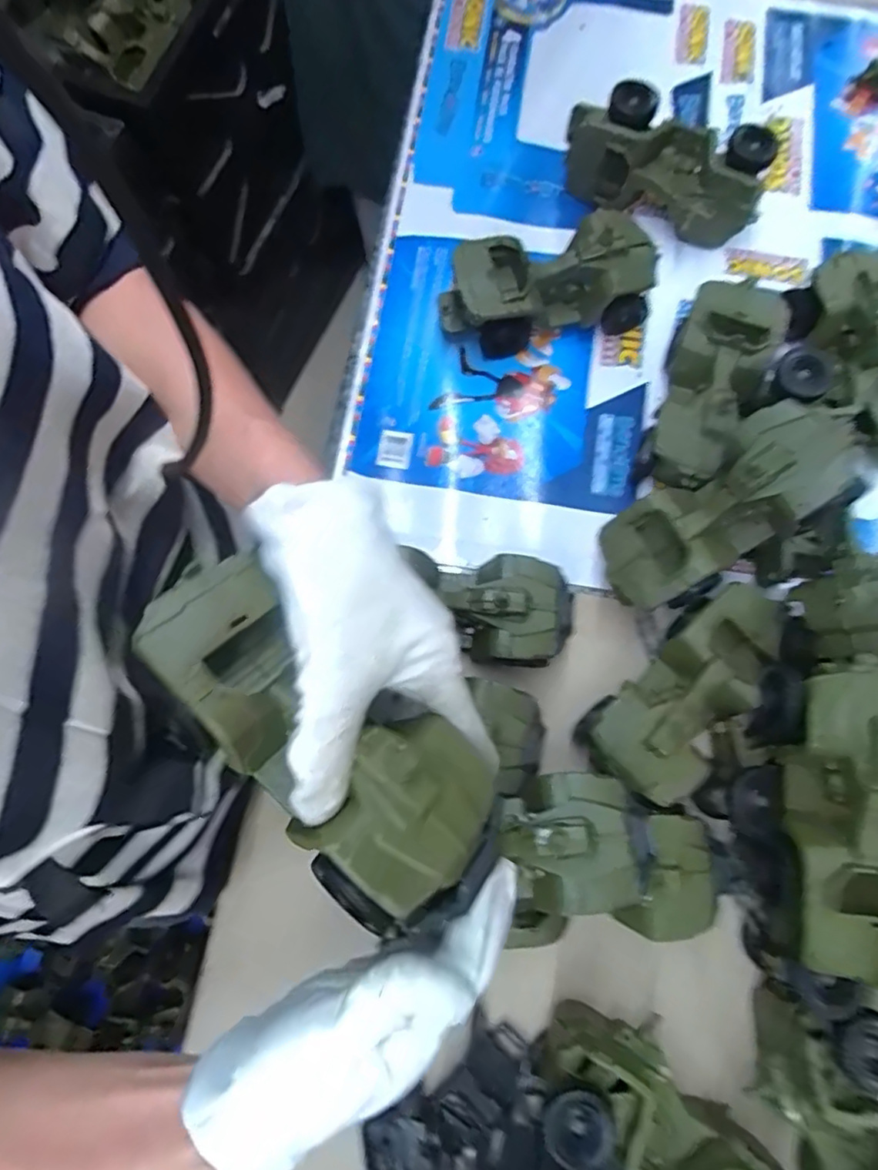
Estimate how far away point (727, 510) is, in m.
0.413
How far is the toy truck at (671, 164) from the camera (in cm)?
56.6
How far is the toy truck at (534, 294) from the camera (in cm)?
53.7
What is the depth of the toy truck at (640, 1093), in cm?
39.8
